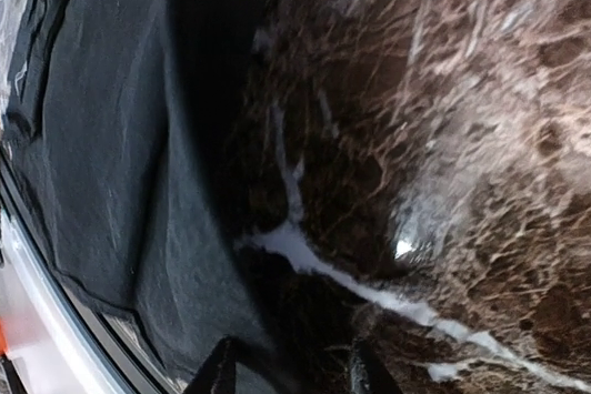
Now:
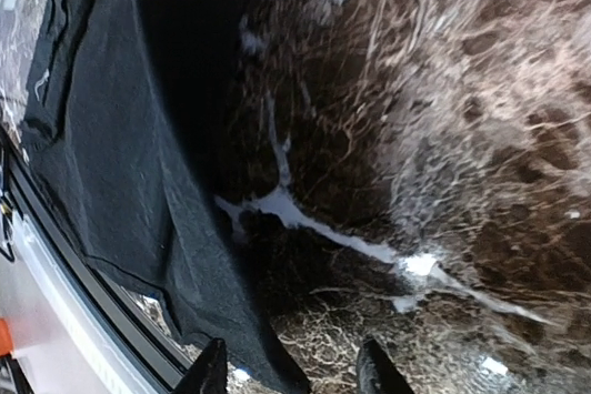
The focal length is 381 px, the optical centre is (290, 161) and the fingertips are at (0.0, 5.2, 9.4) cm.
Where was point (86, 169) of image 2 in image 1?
[57, 175]
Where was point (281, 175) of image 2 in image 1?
[291, 209]
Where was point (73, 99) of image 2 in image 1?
[49, 96]
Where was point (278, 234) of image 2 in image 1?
[286, 279]
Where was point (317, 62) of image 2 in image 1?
[340, 65]
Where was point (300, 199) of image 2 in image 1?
[315, 239]
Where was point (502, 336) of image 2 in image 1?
out of view
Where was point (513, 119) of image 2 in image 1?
out of view
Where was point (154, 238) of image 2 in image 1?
[122, 261]
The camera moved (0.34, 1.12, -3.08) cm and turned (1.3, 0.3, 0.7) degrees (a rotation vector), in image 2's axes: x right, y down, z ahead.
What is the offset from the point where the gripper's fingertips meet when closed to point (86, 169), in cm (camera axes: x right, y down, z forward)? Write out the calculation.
In image 1: (57, 175)
Lens distortion: too large to triangulate
Depth by eye ≈ 21.3 cm
Right of the camera ≈ -12.7 cm
Down from the camera ≈ 0.5 cm
Offset = (right, down, depth) - fingertips = (-12.7, 0.5, 21.3) - (0.0, 5.2, 9.4) = (-12.7, -4.7, 11.9) cm
Between the fingers? no
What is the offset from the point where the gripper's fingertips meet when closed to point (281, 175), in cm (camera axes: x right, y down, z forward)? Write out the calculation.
In image 1: (291, 209)
Lens distortion: small
Corrected for the turn = (291, 209) rotated by (-1.3, -0.3, -0.7) degrees = (290, 218)
Parallax in y = 218 - 175 = 43 px
Pixels from centre = 218 - 161 = 57 px
Depth = (focal length * move down - pixels from centre * move ahead) / parallax = (381 * 1.12 - 57 * (-3.08)) / 43 = (426.72 - (-175.56)) / 43 = 602.28 / 43 = 14.0 cm
Right of the camera = (x - centre x) * depth / focal length = (281 - 290) * 14.0 / 381 = -0.3 cm
Down from the camera = (y - centre y) * depth / focal length = (175 - 161) * 14.0 / 381 = 0.5 cm
Offset = (right, down, depth) - fingertips = (-0.3, 0.5, 14.0) - (0.0, 5.2, 9.4) = (-0.3, -4.7, 4.6) cm
Between the fingers? no
